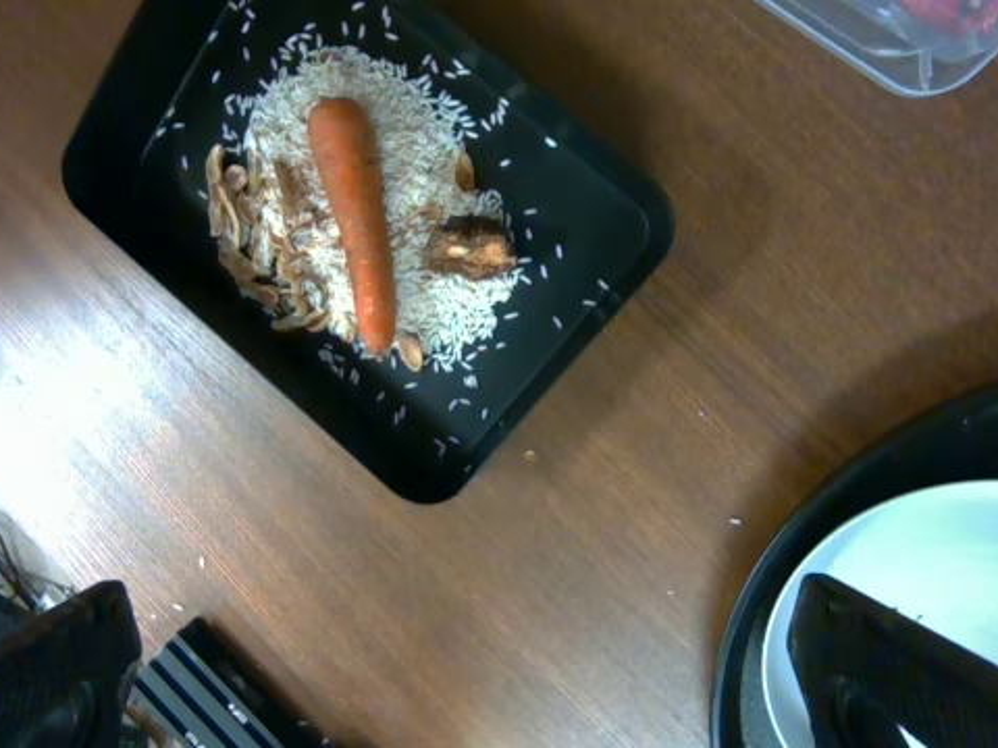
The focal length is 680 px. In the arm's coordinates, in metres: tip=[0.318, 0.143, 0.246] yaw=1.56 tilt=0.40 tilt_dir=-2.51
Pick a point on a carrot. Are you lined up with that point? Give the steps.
Carrot: at (339, 131)
Going straight down, the gripper lands at: (592, 376)
Offset right in the picture ≈ -0.119 m
Offset up in the picture ≈ 0.116 m
Picture right, in the arm's axes = (cos(yaw), sin(yaw)) = (cos(1.56), sin(1.56)) = (0.011, 1.000)
Picture up, in the arm's axes = (-sin(yaw), cos(yaw)) = (-1.000, 0.011)
Move = offset right * picture right + offset up * picture up = -0.119 * (0.011, 1.000) + 0.116 * (-1.000, 0.011) = (-0.117, -0.118) m
Target = tip + move = (0.318, 0.143) + (-0.117, -0.118) = (0.201, 0.025) m
Distance to move = sqrt((-0.117)^2 + (-0.118)^2) = 0.166 m
Lined up (within 0.02 m)? 0.166 >= 0.02, so no
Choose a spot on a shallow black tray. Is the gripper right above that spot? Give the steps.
Shallow black tray: at (156, 117)
Going straight down, the gripper lands at: (592, 376)
Offset right in the picture ≈ -0.241 m
Offset up in the picture ≈ 0.134 m
Picture right, in the arm's axes = (cos(yaw), sin(yaw)) = (cos(1.56), sin(1.56)) = (0.011, 1.000)
Picture up, in the arm's axes = (-sin(yaw), cos(yaw)) = (-1.000, 0.011)
Move = offset right * picture right + offset up * picture up = -0.241 * (0.011, 1.000) + 0.134 * (-1.000, 0.011) = (-0.137, -0.240) m
Target = tip + move = (0.318, 0.143) + (-0.137, -0.240) = (0.181, -0.097) m
Distance to move = sqrt((-0.137)^2 + (-0.240)^2) = 0.276 m
Lined up (within 0.02 m)? 0.276 >= 0.02, so no
